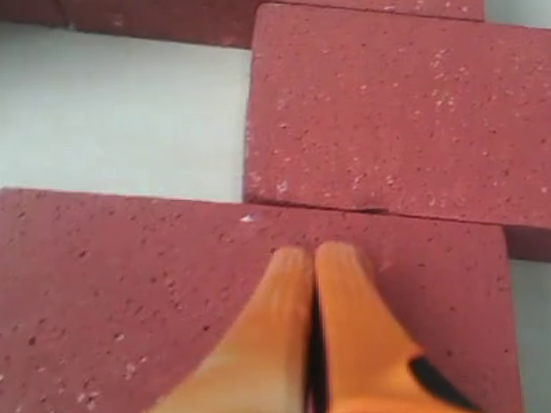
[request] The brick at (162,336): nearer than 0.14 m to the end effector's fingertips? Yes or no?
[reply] no
